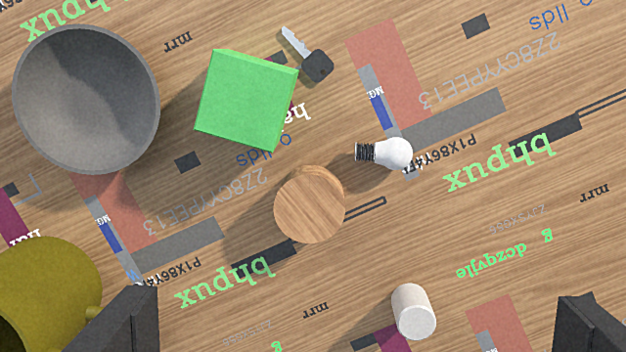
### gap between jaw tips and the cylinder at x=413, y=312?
About 23.9 centimetres from the cylinder at x=413, y=312.

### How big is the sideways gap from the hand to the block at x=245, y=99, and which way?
Roughly 5.5 centimetres left.

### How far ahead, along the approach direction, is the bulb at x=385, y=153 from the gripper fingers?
About 22.6 centimetres, forward only.

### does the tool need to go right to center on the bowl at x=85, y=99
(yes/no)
no

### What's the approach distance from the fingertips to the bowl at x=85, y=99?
24.4 centimetres forward.

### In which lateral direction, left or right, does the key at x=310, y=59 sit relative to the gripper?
From what I can see, left.

